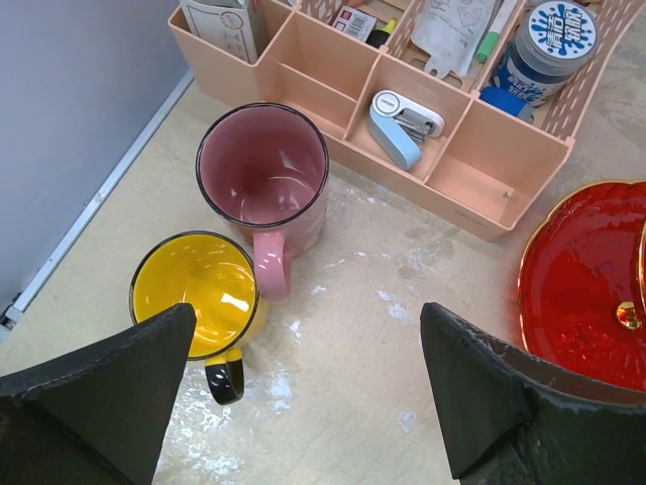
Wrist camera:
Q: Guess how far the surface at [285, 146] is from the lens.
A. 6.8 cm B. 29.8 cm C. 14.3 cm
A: B. 29.8 cm
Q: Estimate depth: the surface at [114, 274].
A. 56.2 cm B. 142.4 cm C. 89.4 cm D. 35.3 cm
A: D. 35.3 cm
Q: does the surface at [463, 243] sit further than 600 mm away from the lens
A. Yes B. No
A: B. No
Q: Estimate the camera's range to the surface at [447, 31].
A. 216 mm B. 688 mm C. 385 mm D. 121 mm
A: C. 385 mm
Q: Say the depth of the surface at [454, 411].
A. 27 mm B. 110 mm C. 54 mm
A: B. 110 mm
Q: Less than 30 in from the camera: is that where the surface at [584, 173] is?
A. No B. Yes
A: B. Yes
